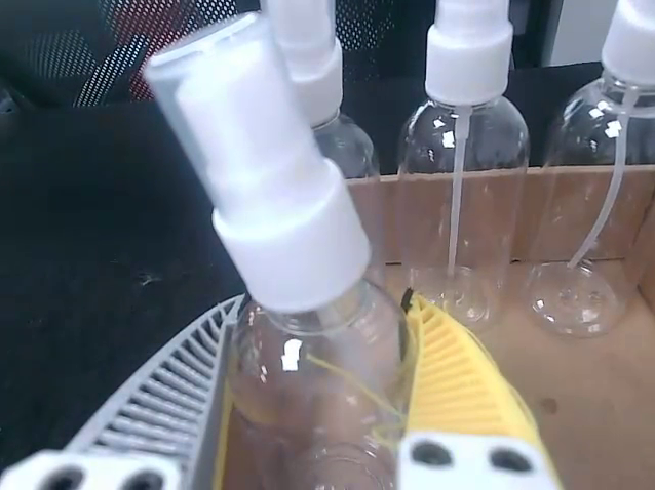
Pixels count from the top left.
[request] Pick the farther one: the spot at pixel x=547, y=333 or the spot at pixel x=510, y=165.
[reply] It's the spot at pixel x=547, y=333.
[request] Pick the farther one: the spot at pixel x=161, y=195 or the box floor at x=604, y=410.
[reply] It's the spot at pixel x=161, y=195.
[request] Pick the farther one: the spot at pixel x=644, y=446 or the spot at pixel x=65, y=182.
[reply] It's the spot at pixel x=65, y=182.
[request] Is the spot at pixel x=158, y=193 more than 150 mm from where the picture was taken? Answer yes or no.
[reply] yes
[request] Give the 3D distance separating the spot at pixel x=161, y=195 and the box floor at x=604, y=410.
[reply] Around 280 mm, point to point.
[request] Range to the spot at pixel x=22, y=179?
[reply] Around 369 mm.
